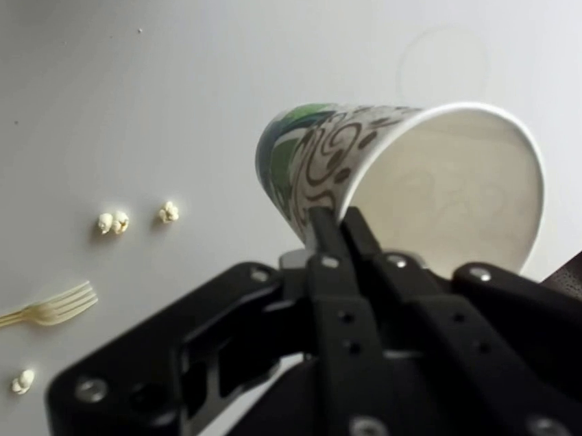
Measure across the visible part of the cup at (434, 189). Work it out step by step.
Physical span ~ 11.3 cm
Edges: (265, 191), (544, 188)
Span in the image = sqrt((544 - 265)**2 + (191 - 188)**2) = 279 px
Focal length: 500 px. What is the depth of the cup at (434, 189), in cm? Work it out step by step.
Distance from the camera = focal length * physical span / span in the image = 500 * 11.3 / 279 = 20.3 cm
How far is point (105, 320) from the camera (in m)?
0.435
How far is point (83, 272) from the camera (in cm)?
41.5
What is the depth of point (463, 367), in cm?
8.5
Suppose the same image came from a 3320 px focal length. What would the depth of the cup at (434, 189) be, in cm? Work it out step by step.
Distance from the camera = focal length * physical span / span in the image = 3320 * 11.3 / 279 = 134.5 cm
